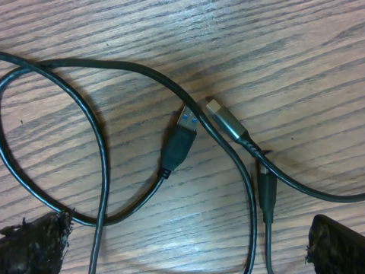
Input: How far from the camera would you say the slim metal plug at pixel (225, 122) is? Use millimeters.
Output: Around 147 millimeters.
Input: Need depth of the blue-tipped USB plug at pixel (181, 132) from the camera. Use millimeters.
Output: About 150 millimeters.
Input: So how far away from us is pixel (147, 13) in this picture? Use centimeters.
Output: Somewhere near 13.7 centimeters.
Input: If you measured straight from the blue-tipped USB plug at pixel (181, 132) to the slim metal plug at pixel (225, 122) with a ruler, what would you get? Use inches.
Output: roughly 1.1 inches
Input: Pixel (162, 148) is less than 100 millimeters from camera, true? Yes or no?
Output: no
